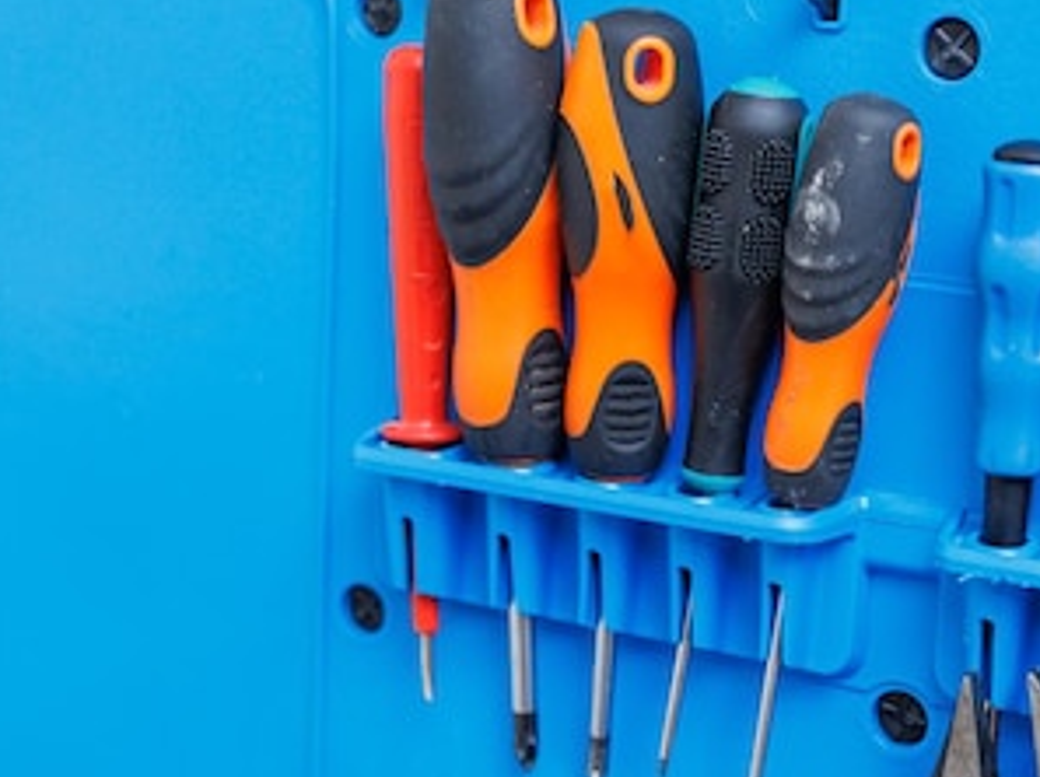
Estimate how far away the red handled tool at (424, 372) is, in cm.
57.2
